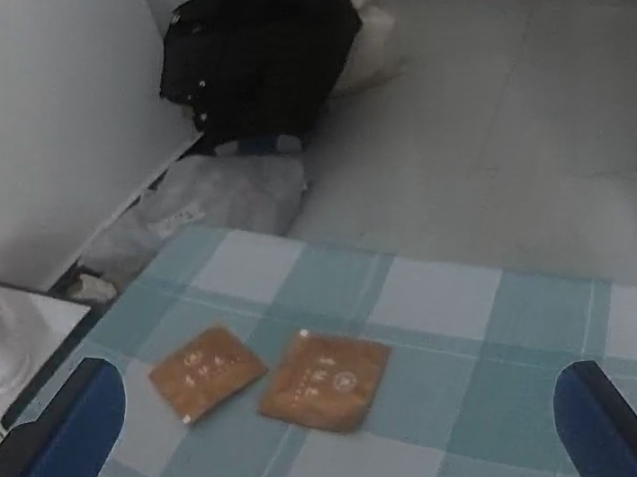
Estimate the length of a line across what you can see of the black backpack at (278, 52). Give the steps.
True size ≈ 42.3 cm
Opposite edges: (164, 56), (349, 51)
Size in the image = √((349 − 164)² + (56 − 51)²) = 185 px
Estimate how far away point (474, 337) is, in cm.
31.2
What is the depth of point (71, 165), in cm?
109.4
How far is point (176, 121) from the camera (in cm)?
137.5
